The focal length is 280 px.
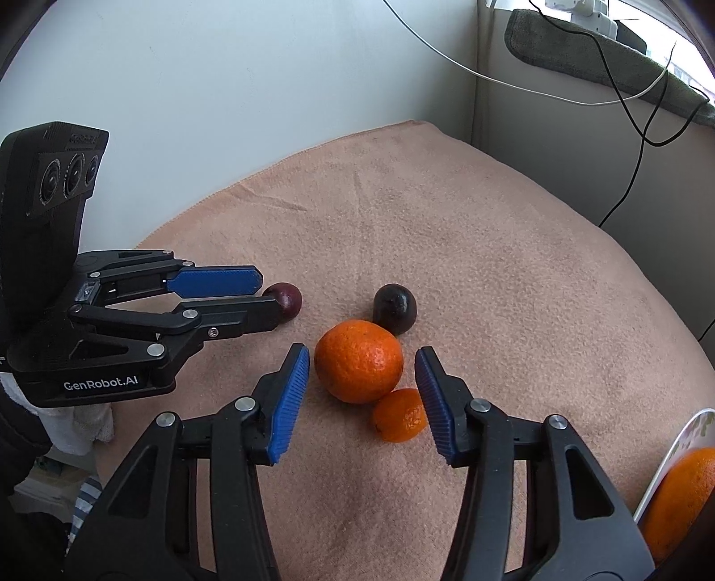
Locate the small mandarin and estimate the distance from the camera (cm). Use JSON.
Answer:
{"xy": [400, 416], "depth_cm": 10.6}

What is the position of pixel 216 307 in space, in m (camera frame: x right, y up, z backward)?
(-0.065, -0.011, -0.114)

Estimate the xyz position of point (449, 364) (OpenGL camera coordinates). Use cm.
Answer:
(4.7, -4.3, -13.3)

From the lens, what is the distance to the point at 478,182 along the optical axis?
0.221 m

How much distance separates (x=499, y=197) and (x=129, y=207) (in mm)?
339

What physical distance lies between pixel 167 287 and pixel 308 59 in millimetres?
233

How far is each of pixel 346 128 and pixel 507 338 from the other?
0.269 meters

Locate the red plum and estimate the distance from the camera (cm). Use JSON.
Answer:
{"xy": [286, 301], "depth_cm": 14.8}

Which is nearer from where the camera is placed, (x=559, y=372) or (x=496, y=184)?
(x=559, y=372)

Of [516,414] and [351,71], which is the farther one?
[351,71]

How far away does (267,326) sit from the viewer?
0.446 ft

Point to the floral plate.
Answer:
[684, 436]

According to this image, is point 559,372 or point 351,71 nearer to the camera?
point 559,372

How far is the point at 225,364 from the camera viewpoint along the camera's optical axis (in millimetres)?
143

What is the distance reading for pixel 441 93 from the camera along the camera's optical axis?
1.011ft

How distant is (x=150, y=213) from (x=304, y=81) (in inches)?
7.75

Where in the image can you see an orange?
(679, 496)

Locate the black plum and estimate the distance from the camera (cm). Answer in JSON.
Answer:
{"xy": [396, 309], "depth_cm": 13.7}

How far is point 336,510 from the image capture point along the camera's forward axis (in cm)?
9.3

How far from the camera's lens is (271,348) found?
5.77 inches

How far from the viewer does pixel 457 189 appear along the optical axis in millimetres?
217

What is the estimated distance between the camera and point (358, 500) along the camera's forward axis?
95 millimetres
